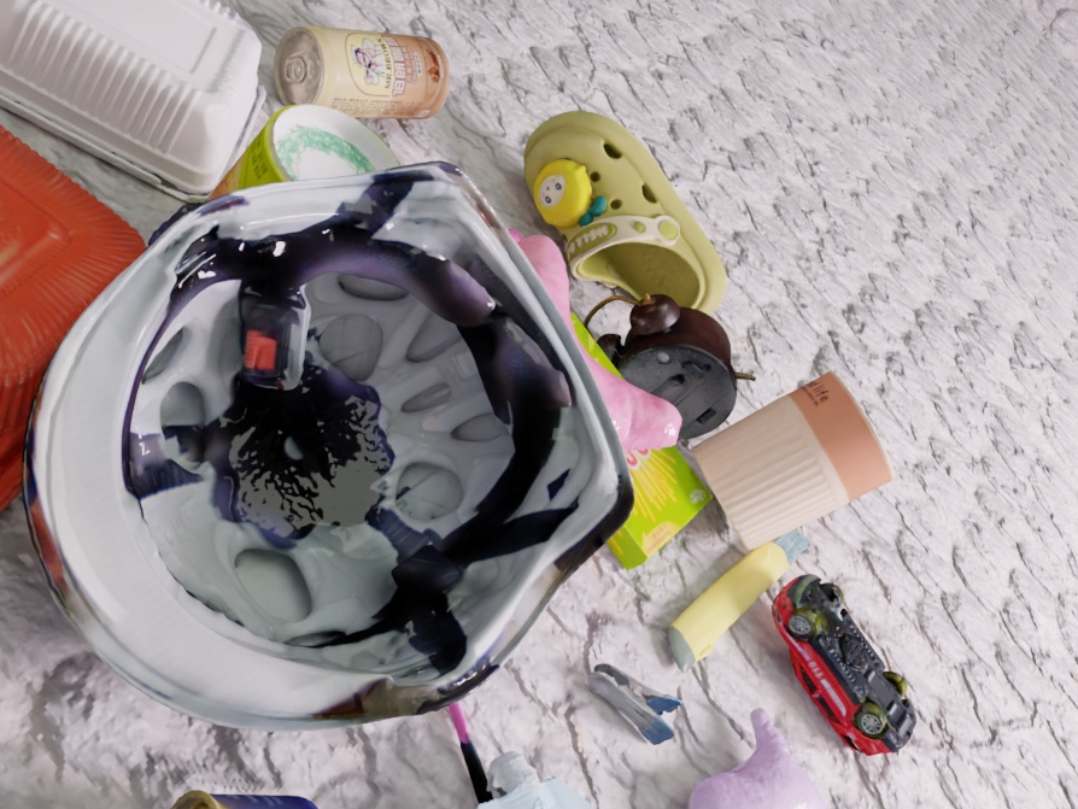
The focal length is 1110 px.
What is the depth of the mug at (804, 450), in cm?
74.5
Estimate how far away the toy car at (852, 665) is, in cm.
71.1
